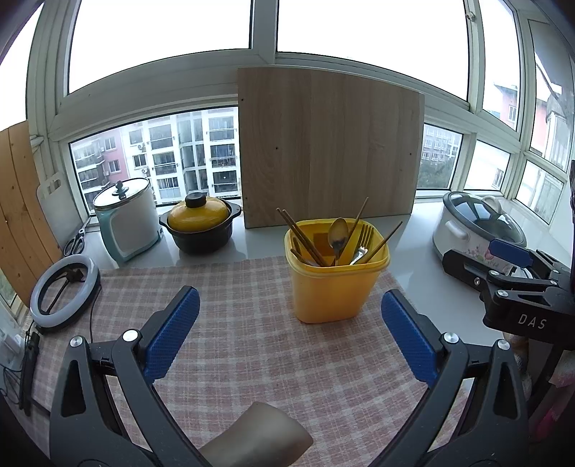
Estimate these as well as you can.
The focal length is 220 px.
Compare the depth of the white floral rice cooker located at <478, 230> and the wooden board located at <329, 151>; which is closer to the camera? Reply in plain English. The white floral rice cooker is closer.
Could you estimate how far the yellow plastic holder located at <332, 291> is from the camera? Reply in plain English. The depth is 286 mm.
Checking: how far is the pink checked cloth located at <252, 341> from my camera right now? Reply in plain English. Close to 312 mm.
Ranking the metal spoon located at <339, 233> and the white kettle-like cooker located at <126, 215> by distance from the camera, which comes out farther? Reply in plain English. The white kettle-like cooker is further.
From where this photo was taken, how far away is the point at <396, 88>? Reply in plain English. Around 488 mm.
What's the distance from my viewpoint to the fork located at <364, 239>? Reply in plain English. I'd say 353 mm.
